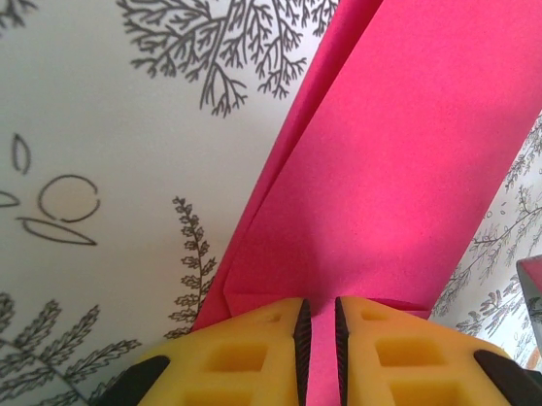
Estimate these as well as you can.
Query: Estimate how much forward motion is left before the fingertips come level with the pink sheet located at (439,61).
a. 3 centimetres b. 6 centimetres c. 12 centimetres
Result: a
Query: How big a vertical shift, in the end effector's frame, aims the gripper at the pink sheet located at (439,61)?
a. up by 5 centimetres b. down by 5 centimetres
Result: a
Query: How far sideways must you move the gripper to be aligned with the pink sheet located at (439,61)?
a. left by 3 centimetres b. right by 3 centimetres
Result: b
